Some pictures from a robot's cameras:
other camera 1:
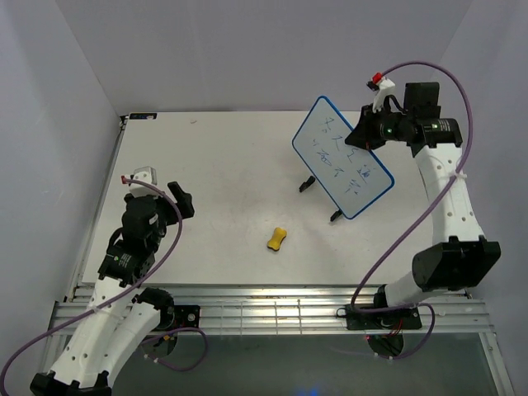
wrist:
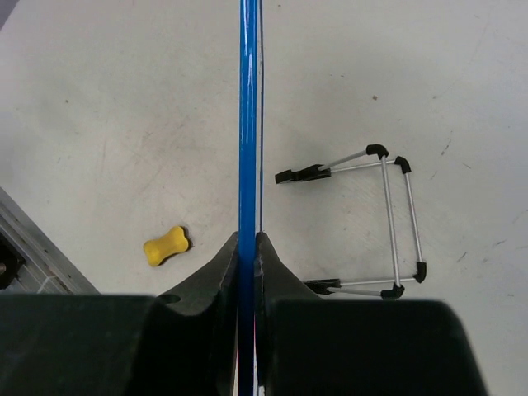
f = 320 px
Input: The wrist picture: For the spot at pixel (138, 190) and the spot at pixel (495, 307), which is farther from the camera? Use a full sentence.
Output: Comparing the spot at pixel (495, 307) and the spot at pixel (138, 190), the more distant object is the spot at pixel (138, 190).
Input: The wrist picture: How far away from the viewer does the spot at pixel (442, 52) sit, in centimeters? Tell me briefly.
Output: The depth of the spot at pixel (442, 52) is 41.9 centimeters.
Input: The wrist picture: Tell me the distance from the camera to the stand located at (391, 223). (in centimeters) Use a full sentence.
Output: The camera sees the stand located at (391, 223) at a depth of 41.2 centimeters.
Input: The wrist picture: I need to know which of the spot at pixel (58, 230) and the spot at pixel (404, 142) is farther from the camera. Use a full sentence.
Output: Of the spot at pixel (58, 230) and the spot at pixel (404, 142), the one sitting further away is the spot at pixel (58, 230).
